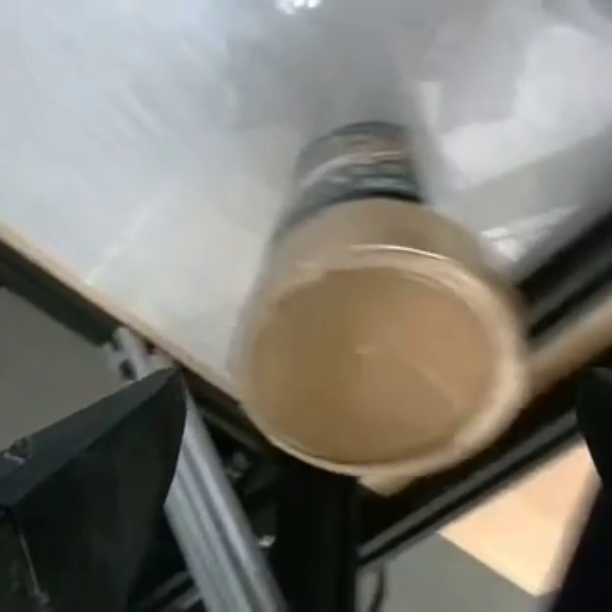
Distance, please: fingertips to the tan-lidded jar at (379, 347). 14mm, roughly.
